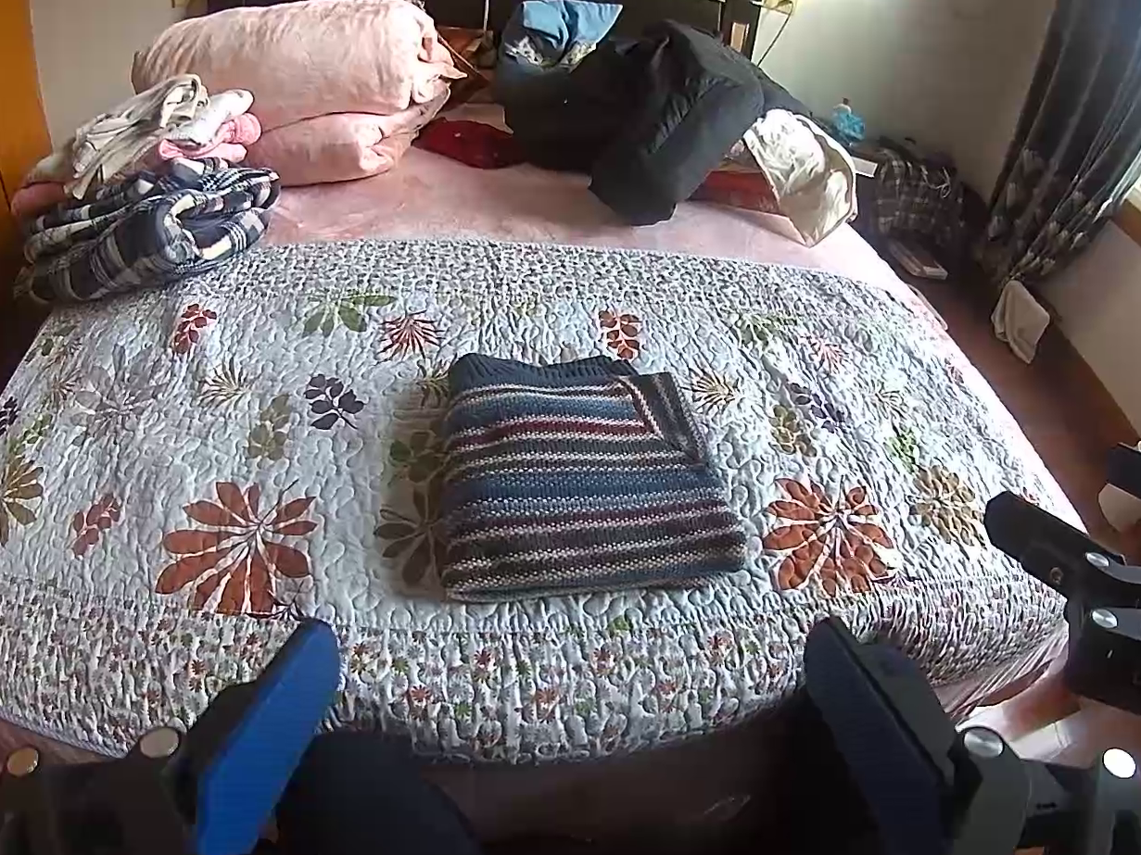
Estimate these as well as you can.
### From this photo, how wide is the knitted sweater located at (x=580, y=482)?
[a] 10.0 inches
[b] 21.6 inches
a

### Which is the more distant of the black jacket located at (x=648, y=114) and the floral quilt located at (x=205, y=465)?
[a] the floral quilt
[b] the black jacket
b

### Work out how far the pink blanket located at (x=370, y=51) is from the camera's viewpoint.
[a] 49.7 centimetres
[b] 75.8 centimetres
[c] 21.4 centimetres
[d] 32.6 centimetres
b

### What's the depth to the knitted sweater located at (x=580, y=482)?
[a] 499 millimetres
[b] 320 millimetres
a

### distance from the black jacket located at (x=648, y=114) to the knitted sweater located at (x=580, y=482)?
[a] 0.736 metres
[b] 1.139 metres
a

